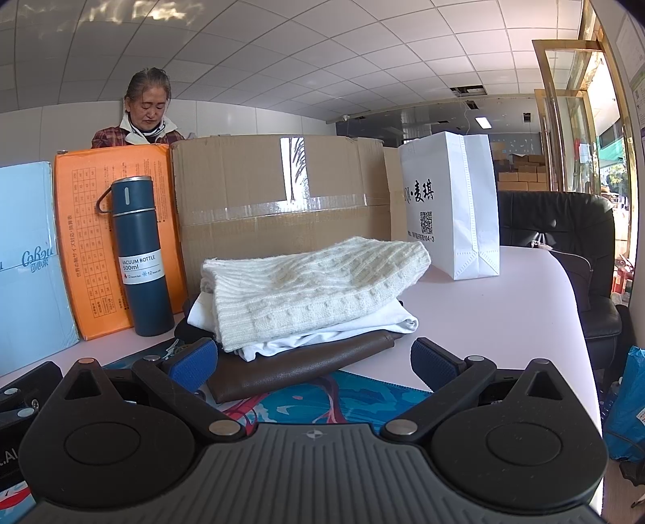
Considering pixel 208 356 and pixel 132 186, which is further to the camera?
pixel 132 186

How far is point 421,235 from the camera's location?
58.0 centimetres

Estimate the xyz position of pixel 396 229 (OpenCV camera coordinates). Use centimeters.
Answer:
(18.4, -8.6, 64.3)

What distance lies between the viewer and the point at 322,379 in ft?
0.850

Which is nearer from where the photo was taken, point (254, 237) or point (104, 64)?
point (254, 237)

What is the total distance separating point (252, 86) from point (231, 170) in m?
4.024

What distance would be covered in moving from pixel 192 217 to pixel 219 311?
24.6cm

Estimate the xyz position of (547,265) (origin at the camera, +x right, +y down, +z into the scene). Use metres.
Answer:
(0.521, -0.007, 0.519)

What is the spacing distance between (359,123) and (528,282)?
5.784m

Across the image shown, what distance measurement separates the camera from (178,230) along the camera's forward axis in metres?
0.441

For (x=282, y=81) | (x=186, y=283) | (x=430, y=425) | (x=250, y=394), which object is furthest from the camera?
(x=282, y=81)

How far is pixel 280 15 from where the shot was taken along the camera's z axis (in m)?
1.974

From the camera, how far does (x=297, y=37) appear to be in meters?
2.414

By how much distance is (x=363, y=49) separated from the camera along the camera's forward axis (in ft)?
8.858

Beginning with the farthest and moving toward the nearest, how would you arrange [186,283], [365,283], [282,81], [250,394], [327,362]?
[282,81]
[186,283]
[365,283]
[327,362]
[250,394]

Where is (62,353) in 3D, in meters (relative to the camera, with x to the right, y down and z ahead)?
(-0.362, 0.124, 0.310)

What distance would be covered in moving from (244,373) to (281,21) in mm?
3000

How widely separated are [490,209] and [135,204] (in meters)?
0.567

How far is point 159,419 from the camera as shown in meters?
0.055

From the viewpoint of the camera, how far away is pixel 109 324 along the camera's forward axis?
38.4 cm

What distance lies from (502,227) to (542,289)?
1.217m

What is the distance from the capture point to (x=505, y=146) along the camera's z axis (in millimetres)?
4500

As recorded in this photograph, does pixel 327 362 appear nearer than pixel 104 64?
Yes
